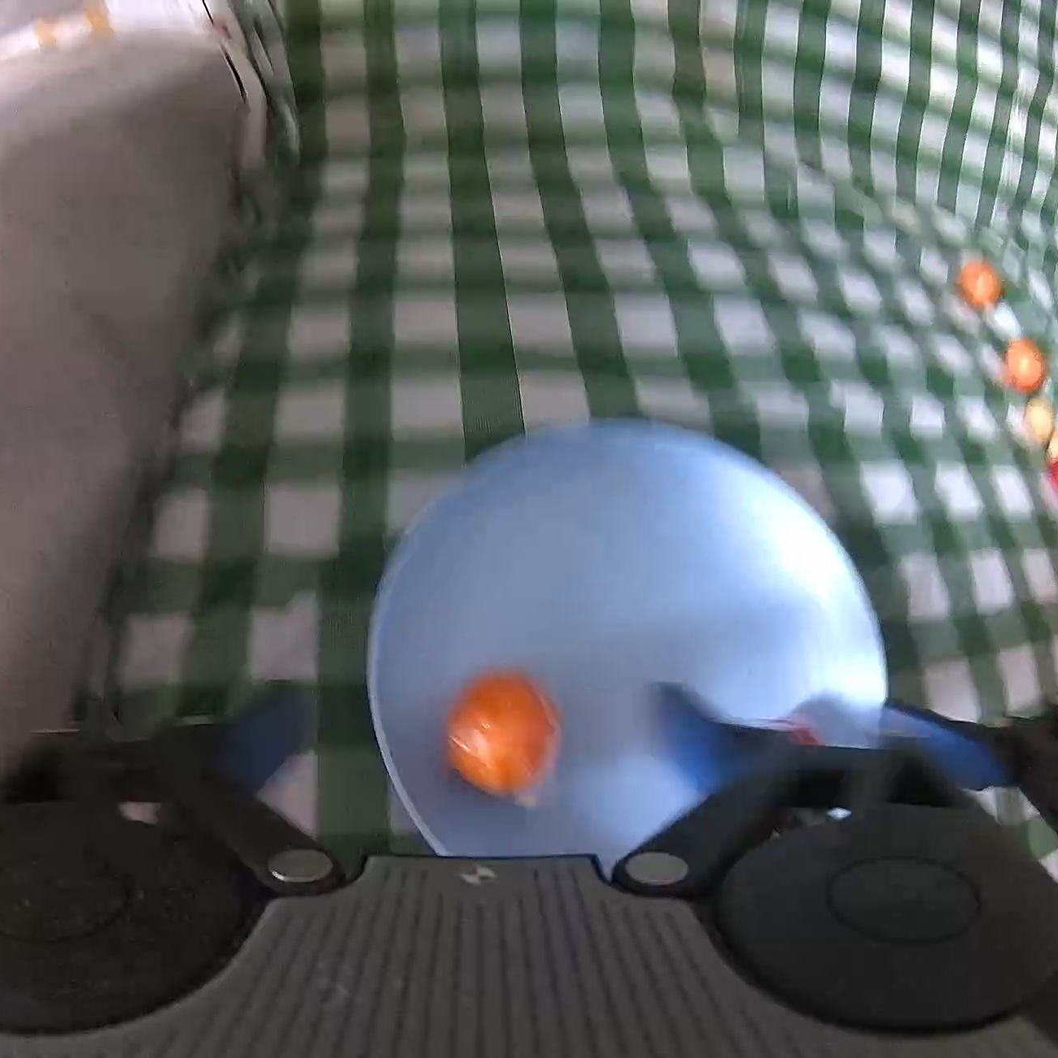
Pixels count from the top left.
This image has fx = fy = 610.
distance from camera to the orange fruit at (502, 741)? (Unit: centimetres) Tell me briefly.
The depth of the orange fruit at (502, 741) is 18.3 cm.

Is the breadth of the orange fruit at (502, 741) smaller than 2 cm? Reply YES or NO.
NO

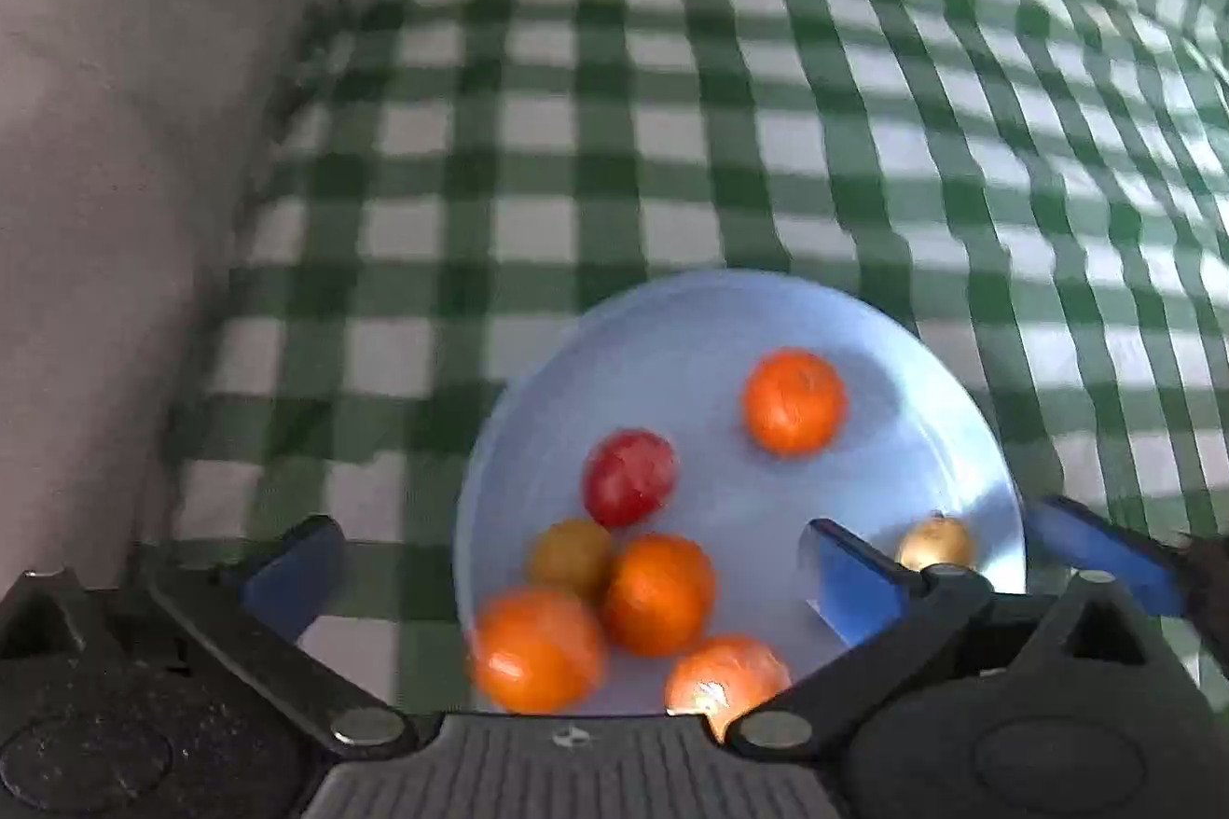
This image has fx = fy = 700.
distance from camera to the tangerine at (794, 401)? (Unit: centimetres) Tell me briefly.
The depth of the tangerine at (794, 401) is 22.6 cm.

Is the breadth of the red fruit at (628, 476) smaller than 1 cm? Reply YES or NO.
NO

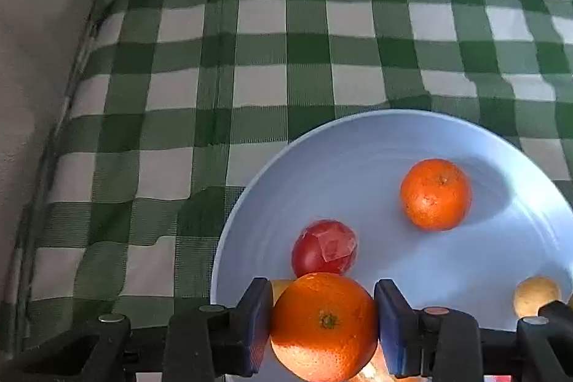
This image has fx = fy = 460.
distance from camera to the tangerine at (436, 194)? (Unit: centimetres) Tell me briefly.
The depth of the tangerine at (436, 194) is 22.5 cm.

